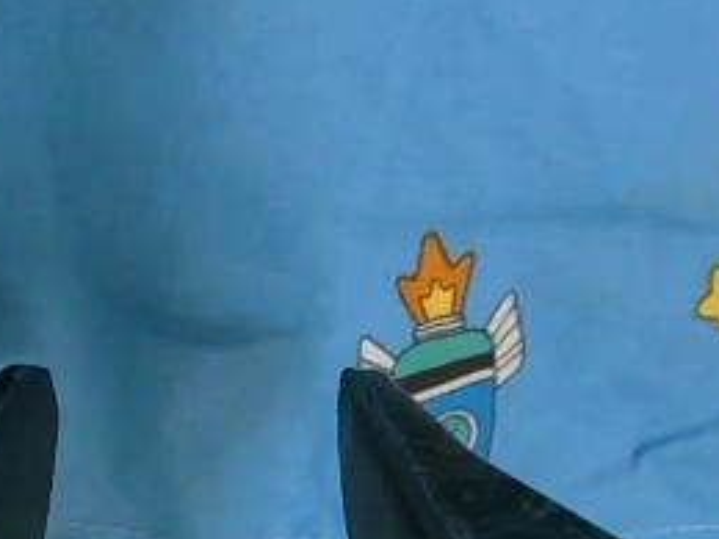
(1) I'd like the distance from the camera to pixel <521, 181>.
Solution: 16.2cm
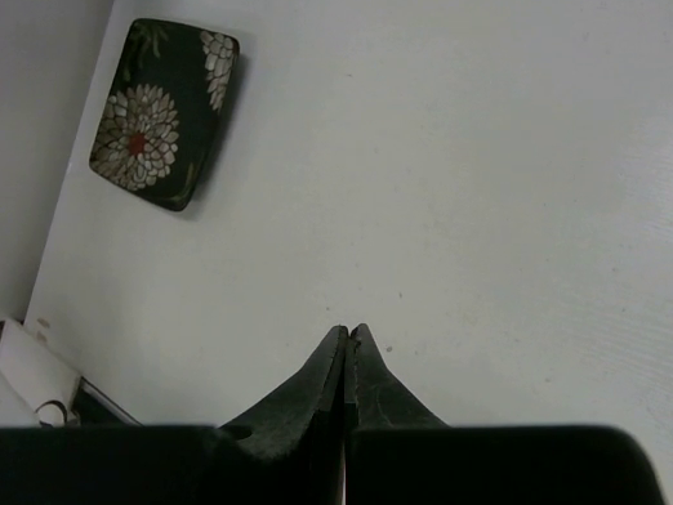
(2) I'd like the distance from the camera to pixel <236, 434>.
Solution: 7.0cm
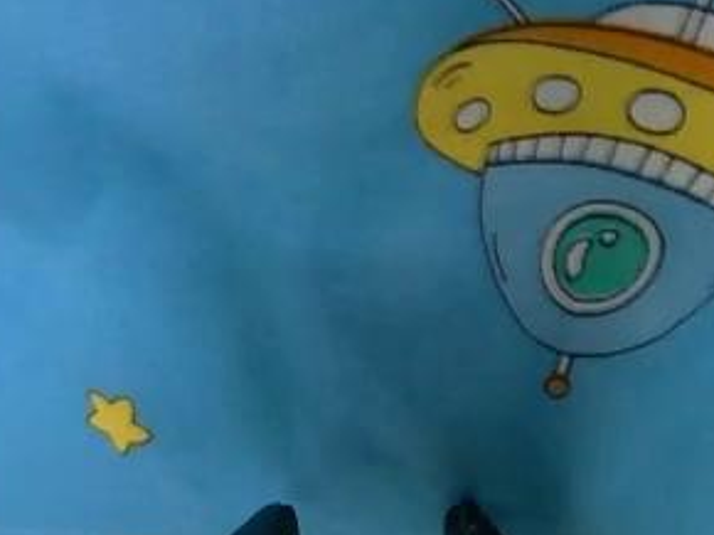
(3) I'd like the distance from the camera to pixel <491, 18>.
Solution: 11.4cm
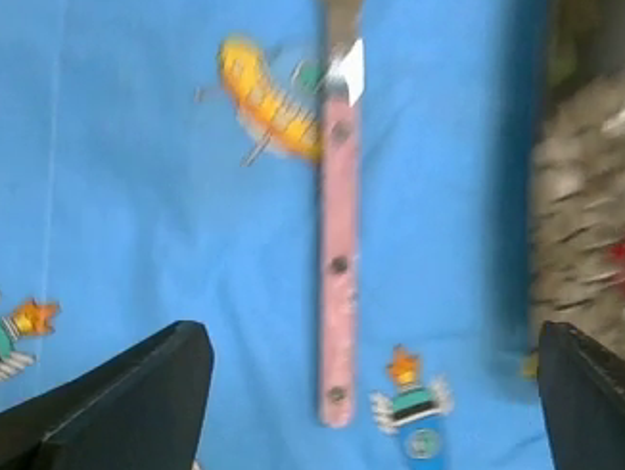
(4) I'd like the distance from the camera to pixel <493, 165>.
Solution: 27.1cm
